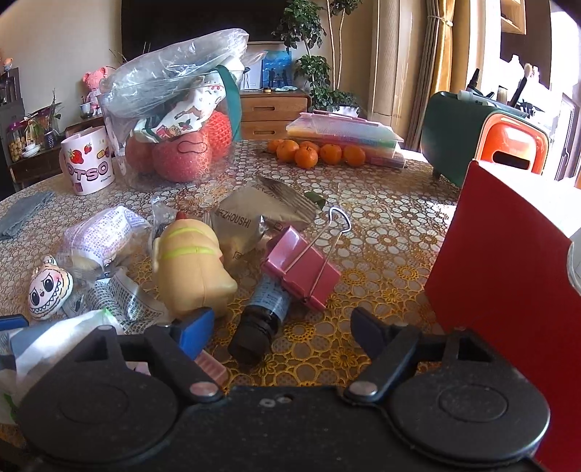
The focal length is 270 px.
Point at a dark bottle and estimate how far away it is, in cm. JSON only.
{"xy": [263, 317], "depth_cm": 15.1}
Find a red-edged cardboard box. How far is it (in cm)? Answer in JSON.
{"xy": [505, 277], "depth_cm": 10.6}
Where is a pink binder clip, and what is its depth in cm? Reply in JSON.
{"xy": [301, 269], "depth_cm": 16.9}
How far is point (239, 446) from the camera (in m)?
0.04
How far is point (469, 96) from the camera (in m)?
0.26
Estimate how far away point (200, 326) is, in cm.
11.1
